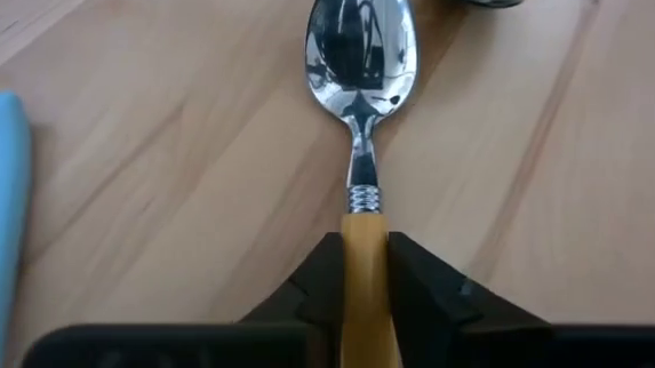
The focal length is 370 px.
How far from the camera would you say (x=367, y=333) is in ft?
0.299

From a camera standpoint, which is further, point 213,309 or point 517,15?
point 517,15

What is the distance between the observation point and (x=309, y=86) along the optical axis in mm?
125

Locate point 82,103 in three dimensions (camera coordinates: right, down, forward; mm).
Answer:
(-79, -26, 119)

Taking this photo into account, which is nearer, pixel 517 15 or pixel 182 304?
pixel 182 304

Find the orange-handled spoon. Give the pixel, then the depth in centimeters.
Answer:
(361, 45), 11.7 centimeters

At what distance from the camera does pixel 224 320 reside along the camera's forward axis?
0.318ft

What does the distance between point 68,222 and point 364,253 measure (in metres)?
0.084

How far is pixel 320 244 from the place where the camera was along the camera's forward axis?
0.097 metres

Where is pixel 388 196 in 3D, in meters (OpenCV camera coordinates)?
(0.018, 0.004, 0.112)

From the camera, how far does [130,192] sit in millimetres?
108

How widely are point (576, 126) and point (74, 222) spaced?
16.0cm

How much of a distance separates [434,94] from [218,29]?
0.080m

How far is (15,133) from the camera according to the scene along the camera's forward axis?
110mm

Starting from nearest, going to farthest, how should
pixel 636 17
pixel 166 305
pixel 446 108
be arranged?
1. pixel 166 305
2. pixel 446 108
3. pixel 636 17

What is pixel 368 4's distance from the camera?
117 mm

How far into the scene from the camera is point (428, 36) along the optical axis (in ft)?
0.446

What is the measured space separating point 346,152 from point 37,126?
98mm
